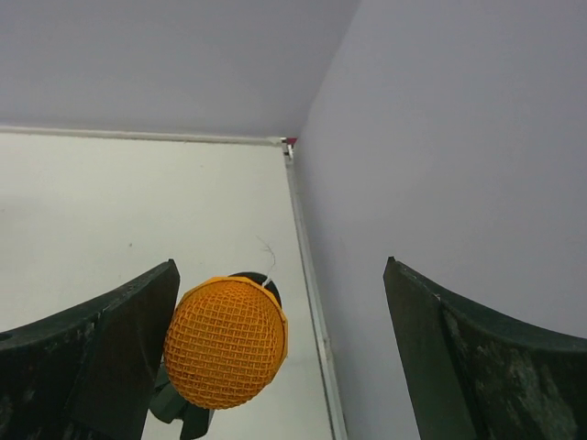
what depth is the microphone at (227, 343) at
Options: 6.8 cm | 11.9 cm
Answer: 11.9 cm
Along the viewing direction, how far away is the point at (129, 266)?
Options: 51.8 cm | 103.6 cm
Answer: 51.8 cm
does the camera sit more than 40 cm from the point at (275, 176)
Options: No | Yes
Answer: Yes
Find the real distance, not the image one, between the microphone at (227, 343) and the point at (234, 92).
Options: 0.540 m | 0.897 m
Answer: 0.540 m
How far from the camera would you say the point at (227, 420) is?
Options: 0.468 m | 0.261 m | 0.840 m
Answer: 0.468 m
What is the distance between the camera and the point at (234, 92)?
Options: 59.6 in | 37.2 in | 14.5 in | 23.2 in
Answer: 23.2 in
